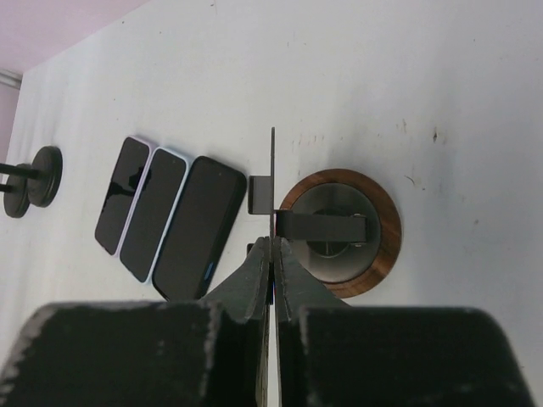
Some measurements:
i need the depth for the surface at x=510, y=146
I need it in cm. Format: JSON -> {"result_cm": 19.3}
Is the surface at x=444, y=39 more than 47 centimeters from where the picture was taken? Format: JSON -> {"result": false}
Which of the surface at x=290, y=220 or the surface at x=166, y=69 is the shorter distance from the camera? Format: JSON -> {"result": "surface at x=290, y=220"}
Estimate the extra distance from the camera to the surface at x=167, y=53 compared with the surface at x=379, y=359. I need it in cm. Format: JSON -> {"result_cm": 39.8}
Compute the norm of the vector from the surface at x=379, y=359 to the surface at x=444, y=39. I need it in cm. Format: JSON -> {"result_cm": 25.6}
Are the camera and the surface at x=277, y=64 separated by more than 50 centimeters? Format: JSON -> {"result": false}
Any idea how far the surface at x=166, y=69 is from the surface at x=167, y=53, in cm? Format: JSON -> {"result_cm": 2.3}
